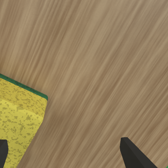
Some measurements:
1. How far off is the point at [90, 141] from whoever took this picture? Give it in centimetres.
16.7 centimetres
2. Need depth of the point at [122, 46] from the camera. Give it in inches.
5.3 inches
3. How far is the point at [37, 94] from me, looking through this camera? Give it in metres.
0.137 metres
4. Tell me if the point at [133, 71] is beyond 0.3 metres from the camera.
no
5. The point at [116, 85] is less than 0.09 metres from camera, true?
no
